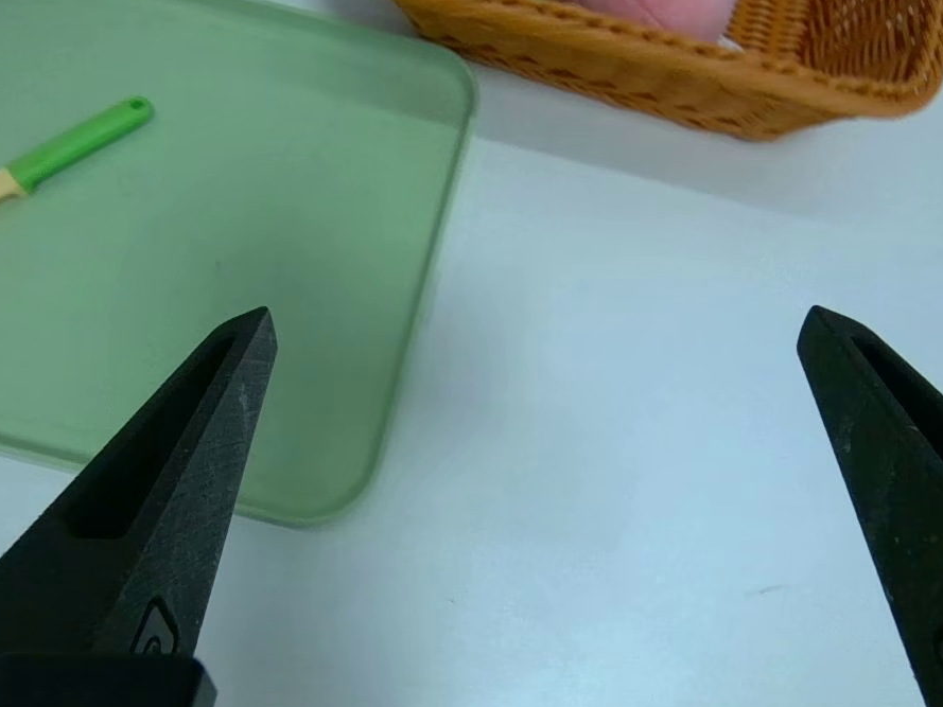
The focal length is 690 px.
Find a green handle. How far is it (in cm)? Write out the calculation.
Location: (71, 146)
Edge pixels: (16, 180), (147, 100)
Apparent span = √((147 − 16)² + (180 − 100)²) = 153 px
True span ≈ 7.7 cm
Depth = focal length × true span ÷ apparent span = 690 × 7.7 ÷ 153 = 34.7 cm
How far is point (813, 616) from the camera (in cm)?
32.9
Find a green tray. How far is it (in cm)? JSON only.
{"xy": [264, 202], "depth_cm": 36.2}
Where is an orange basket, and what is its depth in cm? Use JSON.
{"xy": [839, 35], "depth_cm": 38.0}
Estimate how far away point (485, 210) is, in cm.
37.2
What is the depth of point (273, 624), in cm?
31.2
